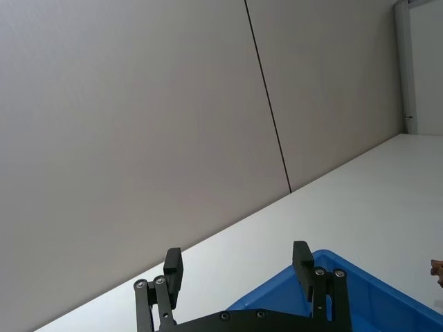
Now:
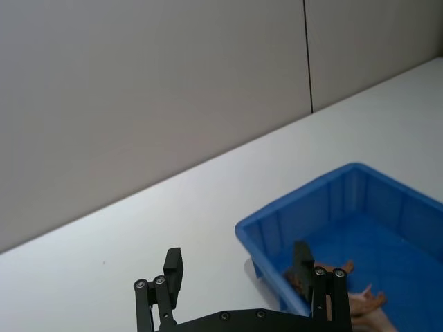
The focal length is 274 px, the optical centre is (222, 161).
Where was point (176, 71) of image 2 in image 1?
[156, 167]
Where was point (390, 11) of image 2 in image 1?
[347, 99]
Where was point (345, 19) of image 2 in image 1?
[308, 109]
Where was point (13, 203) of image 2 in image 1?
out of view
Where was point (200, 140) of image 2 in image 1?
[181, 228]
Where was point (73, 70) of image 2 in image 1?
[59, 175]
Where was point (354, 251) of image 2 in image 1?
out of view
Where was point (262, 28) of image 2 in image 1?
[233, 123]
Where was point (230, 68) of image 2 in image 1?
[206, 159]
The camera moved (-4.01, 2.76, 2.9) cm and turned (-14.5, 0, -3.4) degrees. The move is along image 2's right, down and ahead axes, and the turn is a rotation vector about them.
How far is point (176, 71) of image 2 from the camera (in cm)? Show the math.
In image 1: (156, 167)
Lens distortion: small
With the camera's turn undone = (156, 167) rotated by (14.5, 0, 3.4) degrees = (156, 92)
Parallax in y = 92 - 71 = 21 px
Pixels from centre = 92 - 161 = -69 px
Depth = (focal length · move down - pixels from centre · move ahead) / parallax = (274 · 2.76 - (-69) · 2.9) / 21 = (756.24 - (-200.1)) / 21 = 956.34 / 21 = 45.5 cm
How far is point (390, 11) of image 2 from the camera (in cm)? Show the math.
In image 1: (347, 99)
Lens distortion: small
With the camera's turn undone = (347, 99) rotated by (14.5, 0, 3.4) degrees = (365, 29)
Parallax in x = 365 - 390 = -25 px
Pixels from centre = 365 - 222 = 143 px
Depth = (focal length · move right - pixels from centre · move ahead) / parallax = (274 · (-4.01) - 143 · 2.9) / (-25) = (-1098.74 - 414.7) / (-25) = -1513.44 / (-25) = 60.5 cm
